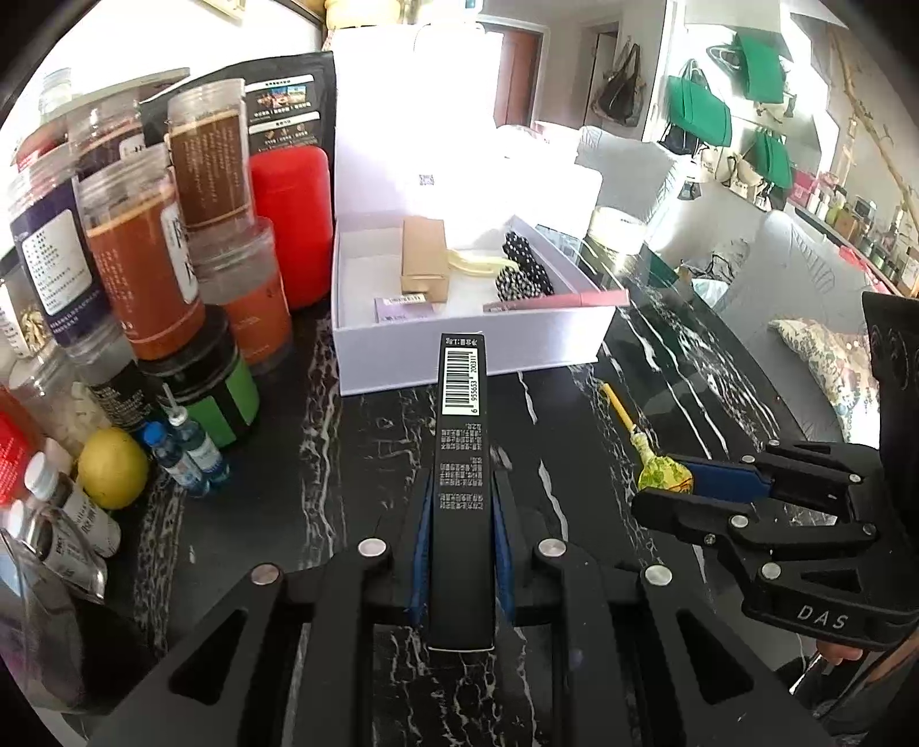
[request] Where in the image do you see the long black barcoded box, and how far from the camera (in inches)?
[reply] x=463, y=436, 5 inches
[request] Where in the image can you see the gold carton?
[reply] x=424, y=260
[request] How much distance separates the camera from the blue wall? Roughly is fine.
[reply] blue wall not visible
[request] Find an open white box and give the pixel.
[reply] x=393, y=350
